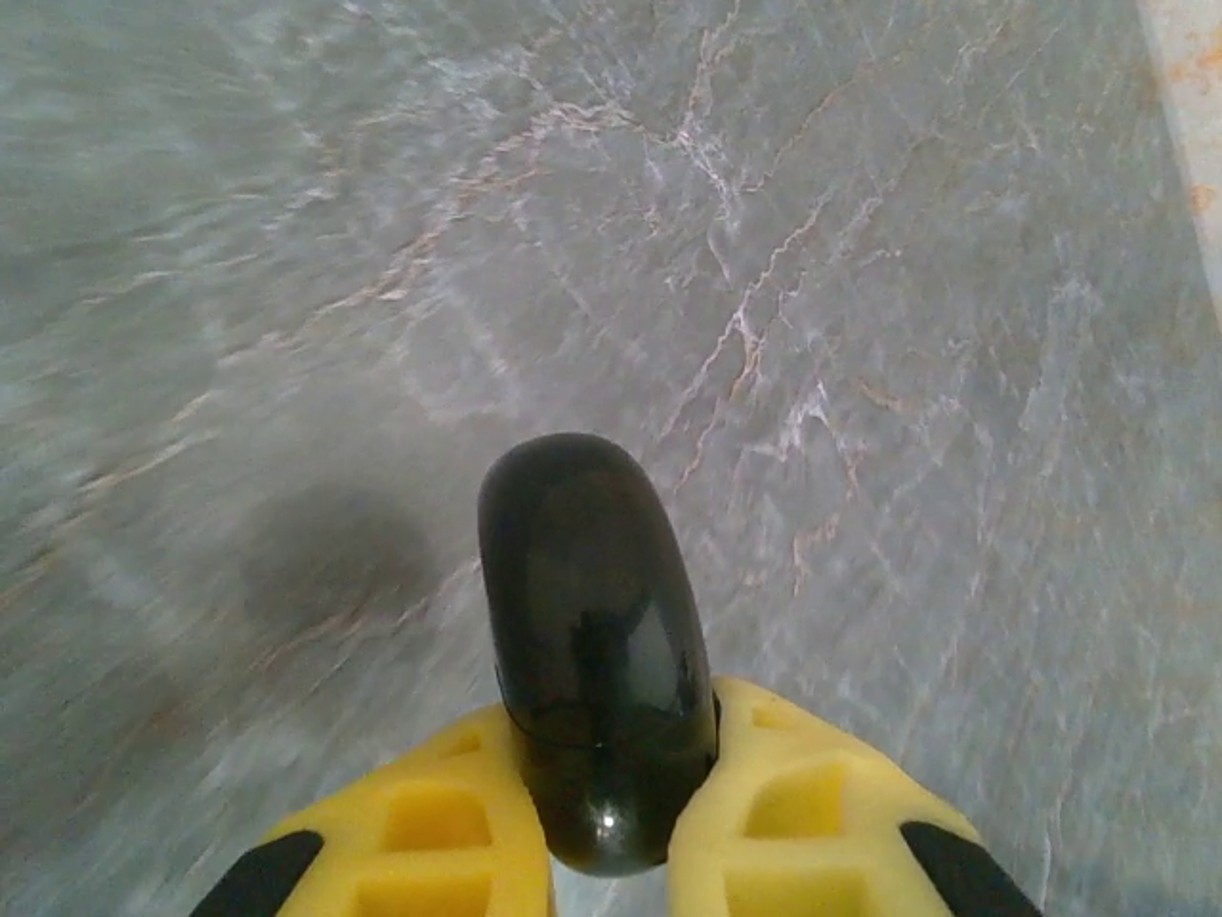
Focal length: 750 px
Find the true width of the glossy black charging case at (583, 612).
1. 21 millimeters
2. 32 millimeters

1.

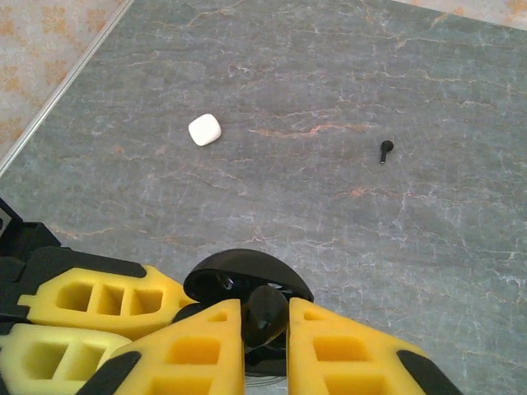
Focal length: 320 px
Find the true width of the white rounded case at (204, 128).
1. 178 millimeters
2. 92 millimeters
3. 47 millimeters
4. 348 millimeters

3.

